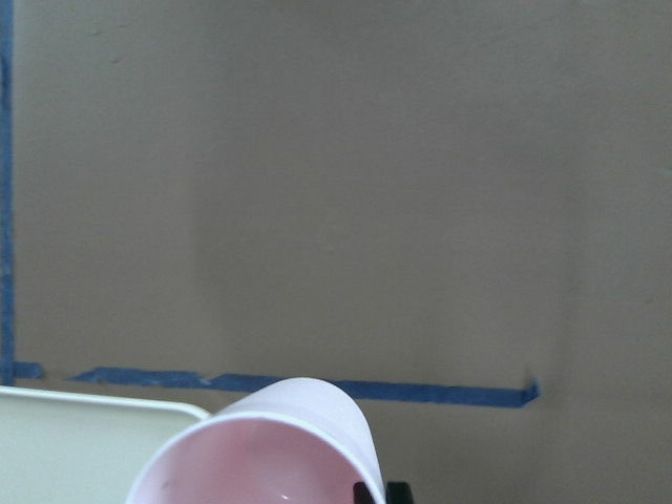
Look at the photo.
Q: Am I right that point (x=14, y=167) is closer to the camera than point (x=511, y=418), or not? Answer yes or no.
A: No.
